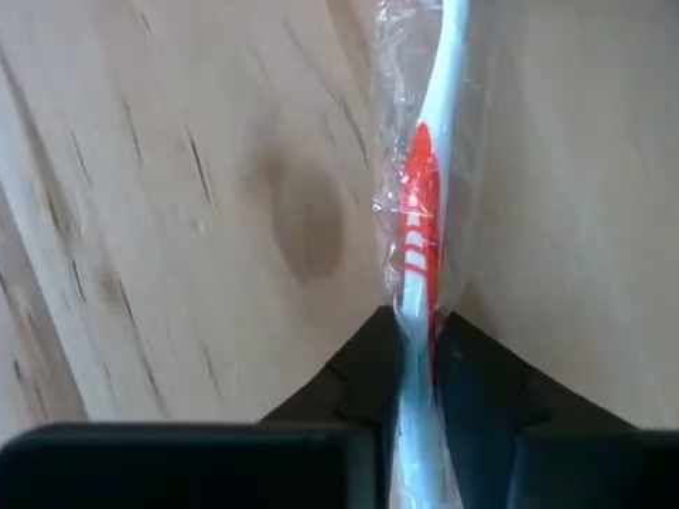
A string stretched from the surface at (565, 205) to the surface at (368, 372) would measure 64 millimetres.
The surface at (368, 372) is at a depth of 72 millimetres.
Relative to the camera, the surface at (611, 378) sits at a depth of 102 millimetres.
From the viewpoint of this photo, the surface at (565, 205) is 102 millimetres away.
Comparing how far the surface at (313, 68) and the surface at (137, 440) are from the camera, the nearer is the surface at (137, 440).
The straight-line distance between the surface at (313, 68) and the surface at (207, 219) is 41 millimetres.
